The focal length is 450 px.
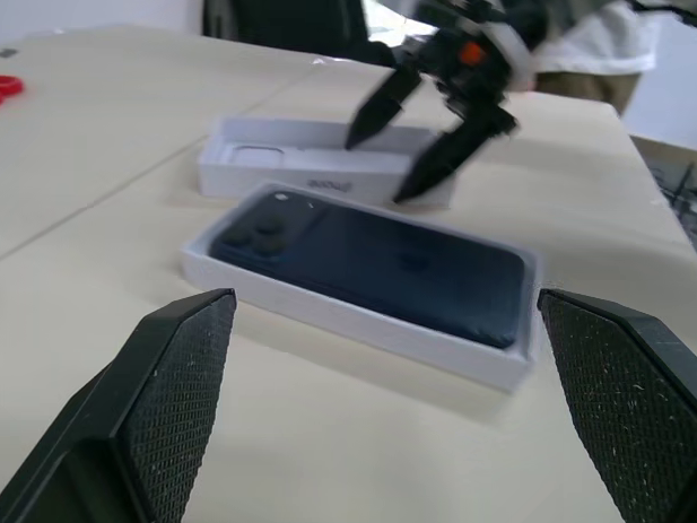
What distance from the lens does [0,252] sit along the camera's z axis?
0.801 ft

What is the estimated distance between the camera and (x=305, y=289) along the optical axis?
200 mm

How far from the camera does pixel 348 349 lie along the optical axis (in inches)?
8.13

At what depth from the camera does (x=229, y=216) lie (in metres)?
0.242

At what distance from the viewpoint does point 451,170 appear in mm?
281

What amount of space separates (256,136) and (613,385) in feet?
1.109

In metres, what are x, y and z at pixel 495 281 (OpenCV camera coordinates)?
(0.072, 0.010, 0.219)

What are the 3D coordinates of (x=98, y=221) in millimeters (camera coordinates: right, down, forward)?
(-155, -25, 276)

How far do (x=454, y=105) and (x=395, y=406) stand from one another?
0.184 metres

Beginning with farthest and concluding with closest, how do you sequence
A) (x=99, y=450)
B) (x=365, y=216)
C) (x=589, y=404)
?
(x=365, y=216), (x=589, y=404), (x=99, y=450)

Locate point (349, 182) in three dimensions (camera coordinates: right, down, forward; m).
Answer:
(0.001, -0.053, 0.301)

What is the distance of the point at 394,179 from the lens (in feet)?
0.993

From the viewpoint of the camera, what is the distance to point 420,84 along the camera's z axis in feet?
1.013

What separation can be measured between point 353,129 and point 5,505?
1.034 ft

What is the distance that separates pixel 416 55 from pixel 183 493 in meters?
0.274

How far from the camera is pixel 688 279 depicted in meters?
0.278

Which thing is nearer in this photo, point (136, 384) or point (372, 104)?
point (136, 384)

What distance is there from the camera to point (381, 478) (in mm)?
155

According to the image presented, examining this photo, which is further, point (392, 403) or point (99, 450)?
point (392, 403)

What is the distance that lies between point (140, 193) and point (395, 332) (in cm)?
21.5

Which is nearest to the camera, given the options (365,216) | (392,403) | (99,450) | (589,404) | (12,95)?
(99,450)

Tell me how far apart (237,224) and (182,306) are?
160mm

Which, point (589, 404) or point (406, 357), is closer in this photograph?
point (589, 404)
